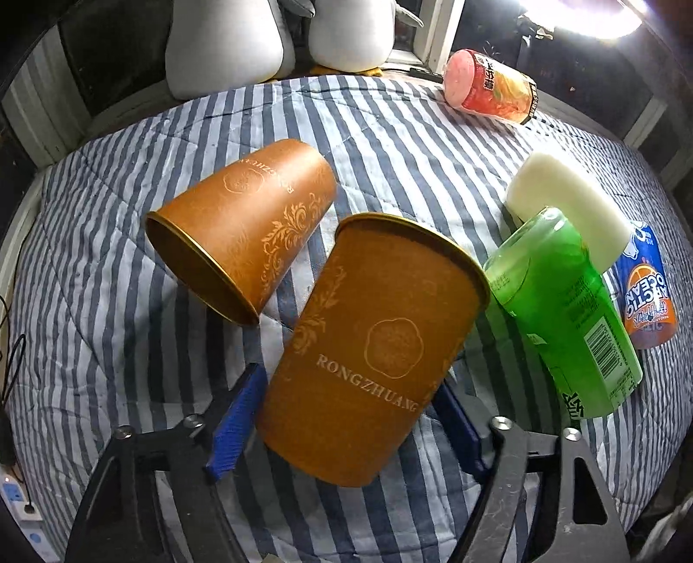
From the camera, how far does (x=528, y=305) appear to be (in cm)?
11.8

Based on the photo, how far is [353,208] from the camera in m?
0.172

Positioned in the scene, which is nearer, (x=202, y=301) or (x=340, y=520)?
(x=340, y=520)

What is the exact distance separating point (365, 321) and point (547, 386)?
0.148 meters

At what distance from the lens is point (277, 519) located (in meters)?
0.098

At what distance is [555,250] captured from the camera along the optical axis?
101mm

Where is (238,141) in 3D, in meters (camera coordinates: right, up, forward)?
(-0.099, 0.138, 0.197)

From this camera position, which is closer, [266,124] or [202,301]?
[202,301]

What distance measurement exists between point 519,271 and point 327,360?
0.105 meters

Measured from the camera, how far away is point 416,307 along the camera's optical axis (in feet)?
0.253

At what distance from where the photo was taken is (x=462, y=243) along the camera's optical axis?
0.168 metres

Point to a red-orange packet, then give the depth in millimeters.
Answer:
(490, 87), 189 millimeters

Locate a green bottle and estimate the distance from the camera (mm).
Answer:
[563, 312], 103 mm

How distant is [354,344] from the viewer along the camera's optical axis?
7.7 cm

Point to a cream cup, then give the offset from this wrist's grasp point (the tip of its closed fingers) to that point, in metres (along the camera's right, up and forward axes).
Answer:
(568, 208), offset (0.151, 0.094, -0.002)

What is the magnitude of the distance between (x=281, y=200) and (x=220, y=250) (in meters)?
0.037

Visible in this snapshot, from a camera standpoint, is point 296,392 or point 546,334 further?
point 546,334

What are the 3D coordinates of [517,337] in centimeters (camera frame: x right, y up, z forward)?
(10.9, -2.7, 14.5)

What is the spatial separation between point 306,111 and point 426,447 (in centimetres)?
29.0

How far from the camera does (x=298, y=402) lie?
0.078m
